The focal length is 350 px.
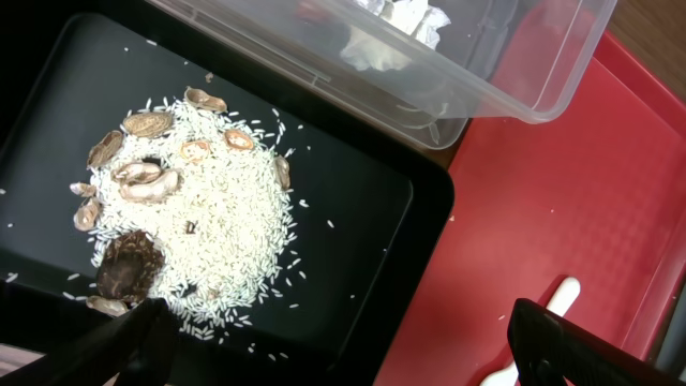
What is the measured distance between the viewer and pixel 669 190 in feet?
1.17

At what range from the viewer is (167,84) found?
21.4 cm

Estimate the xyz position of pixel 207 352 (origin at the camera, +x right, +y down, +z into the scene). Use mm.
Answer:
(-94, 109, 237)

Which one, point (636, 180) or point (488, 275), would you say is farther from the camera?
point (636, 180)

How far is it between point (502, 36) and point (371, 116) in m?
0.13

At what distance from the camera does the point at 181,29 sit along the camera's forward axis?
0.614 feet

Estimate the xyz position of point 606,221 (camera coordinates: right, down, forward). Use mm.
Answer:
(254, 26, 333)

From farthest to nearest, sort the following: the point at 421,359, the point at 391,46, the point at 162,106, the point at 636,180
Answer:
the point at 636,180 > the point at 421,359 > the point at 162,106 > the point at 391,46

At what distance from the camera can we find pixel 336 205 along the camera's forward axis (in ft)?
0.83

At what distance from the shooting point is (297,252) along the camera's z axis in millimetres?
248

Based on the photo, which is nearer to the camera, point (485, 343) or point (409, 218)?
point (409, 218)

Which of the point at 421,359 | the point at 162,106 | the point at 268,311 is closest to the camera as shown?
the point at 162,106

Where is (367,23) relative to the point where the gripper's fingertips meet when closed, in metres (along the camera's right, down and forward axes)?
(0.011, -0.106, 0.050)

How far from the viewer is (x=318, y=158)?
0.25m

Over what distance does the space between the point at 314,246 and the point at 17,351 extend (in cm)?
16.7

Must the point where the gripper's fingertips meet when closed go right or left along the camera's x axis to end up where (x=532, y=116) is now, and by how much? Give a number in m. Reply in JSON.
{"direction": "right", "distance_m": 0.096}

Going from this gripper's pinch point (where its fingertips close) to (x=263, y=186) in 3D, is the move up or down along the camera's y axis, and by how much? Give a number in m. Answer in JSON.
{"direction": "up", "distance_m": 0.039}

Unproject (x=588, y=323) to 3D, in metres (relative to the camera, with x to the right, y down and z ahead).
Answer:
(0.242, 0.128, 0.340)

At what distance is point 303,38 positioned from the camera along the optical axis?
0.23 m

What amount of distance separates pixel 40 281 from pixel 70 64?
129 mm

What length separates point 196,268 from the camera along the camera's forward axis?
0.23m

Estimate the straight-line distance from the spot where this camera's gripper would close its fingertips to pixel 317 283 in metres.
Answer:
0.16

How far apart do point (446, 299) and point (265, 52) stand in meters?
0.23

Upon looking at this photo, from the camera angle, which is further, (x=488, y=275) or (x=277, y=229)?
(x=488, y=275)

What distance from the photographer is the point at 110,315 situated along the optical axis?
0.22 m

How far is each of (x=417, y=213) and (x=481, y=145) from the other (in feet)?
0.27

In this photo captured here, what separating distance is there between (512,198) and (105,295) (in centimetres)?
30.5
